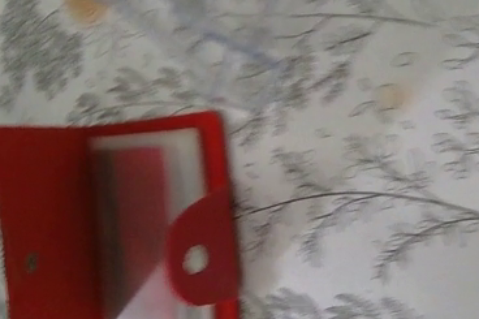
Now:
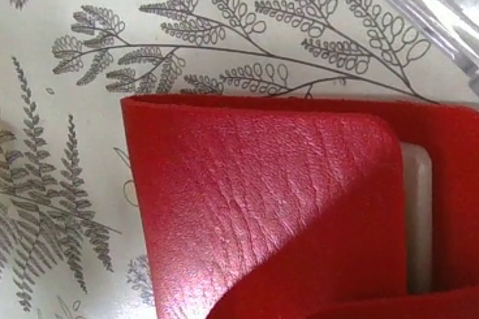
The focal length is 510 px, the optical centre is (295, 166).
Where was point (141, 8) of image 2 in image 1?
[107, 90]
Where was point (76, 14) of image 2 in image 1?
[78, 99]
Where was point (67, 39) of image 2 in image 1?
[73, 112]
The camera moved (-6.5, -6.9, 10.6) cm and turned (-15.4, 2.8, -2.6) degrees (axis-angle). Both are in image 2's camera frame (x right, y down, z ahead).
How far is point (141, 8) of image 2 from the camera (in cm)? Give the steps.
Match in image 1: (107, 90)
Lens distortion: small
With the camera's turn undone = (107, 90) rotated by (15.4, -2.8, 2.6) degrees = (68, -73)
Parallax in y = -73 - 8 = -81 px
Pixels from centre = -73 - 166 = -239 px
Depth = (focal length × move down - pixels from centre × move ahead) / parallax = (510 × (-6.9) - (-239) × 10.6) / (-81) = (-3519 - (-2533.4)) / (-81) = -985.6 / (-81) = 12.2 cm
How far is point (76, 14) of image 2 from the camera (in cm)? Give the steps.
Match in image 1: (78, 99)
Lens distortion: small
With the camera's turn undone = (78, 99) rotated by (15.4, -2.8, 2.6) degrees = (36, -65)
Parallax in y = -65 - 14 = -79 px
Pixels from centre = -65 - 166 = -231 px
Depth = (focal length × move down - pixels from centre × move ahead) / parallax = (510 × (-6.9) - (-231) × 10.6) / (-79) = (-3519 - (-2448.6)) / (-79) = -1070.4 / (-79) = 13.5 cm
